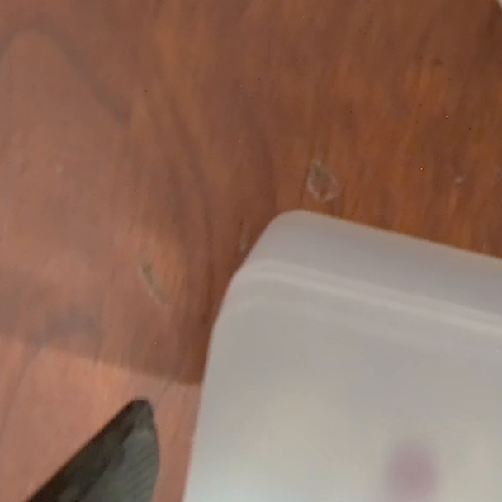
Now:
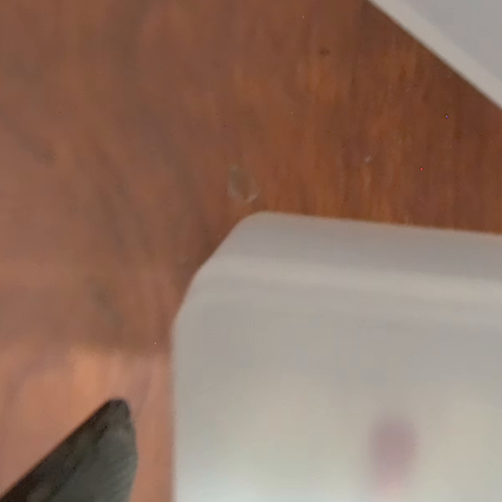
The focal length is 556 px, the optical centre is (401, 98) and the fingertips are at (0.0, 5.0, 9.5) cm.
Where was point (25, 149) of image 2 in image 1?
[99, 101]
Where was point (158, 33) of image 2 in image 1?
[267, 8]
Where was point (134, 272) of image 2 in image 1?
[190, 250]
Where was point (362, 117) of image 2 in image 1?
[462, 136]
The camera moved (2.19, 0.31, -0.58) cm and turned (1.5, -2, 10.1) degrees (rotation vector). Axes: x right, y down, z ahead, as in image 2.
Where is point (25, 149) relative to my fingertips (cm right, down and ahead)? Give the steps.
Match in image 1: (99, 101)
Lens distortion: small
Corrected for the turn = (99, 101) rotated by (-1.5, 2, -10.1) degrees = (129, 166)
Parallax in x = 129 - 25 = 104 px
Pixels from centre = 129 - 401 = -272 px
Depth = (focal length * move right - pixels from centre * move ahead) / parallax = (556 * 2.19 - (-272) * (-0.58)) / 104 = (1217.64 - 157.76) / 104 = 1059.88 / 104 = 10.2 cm
Right of the camera = (x - centre x) * depth / focal length = (25 - 401) * 10.2 / 556 = -6.9 cm
Down from the camera = (y - centre y) * depth / focal length = (149 - 98) * 10.2 / 556 = 0.9 cm
From the fingertips = (right, down, depth) - fingertips = (-6.9, 0.9, 10.2) - (0.0, 5.0, 9.5) = (-6.9, -4.1, 0.7) cm
If I closed now, would that point be between the fingertips? no
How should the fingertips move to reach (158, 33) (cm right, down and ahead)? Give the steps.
Match in image 1: (267, 8)
Lens distortion: small
Corrected for the turn = (267, 8) rotated by (-1.5, 2, -10.1) degrees = (275, 46)
Parallax in x = 275 - 158 = 117 px
Pixels from centre = 275 - 401 = -126 px
Depth = (focal length * move right - pixels from centre * move ahead) / parallax = (556 * 2.19 - (-126) * (-0.58)) / 117 = (1217.64 - 73.08) / 117 = 1144.56 / 117 = 9.8 cm
Right of the camera = (x - centre x) * depth / focal length = (158 - 401) * 9.8 / 556 = -4.3 cm
Down from the camera = (y - centre y) * depth / focal length = (33 - 98) * 9.8 / 556 = -1.1 cm
From the fingertips = (right, down, depth) - fingertips = (-4.3, -1.1, 9.8) - (0.0, 5.0, 9.5) = (-4.3, -6.1, 0.3) cm
If I closed now, would that point be between the fingertips? no
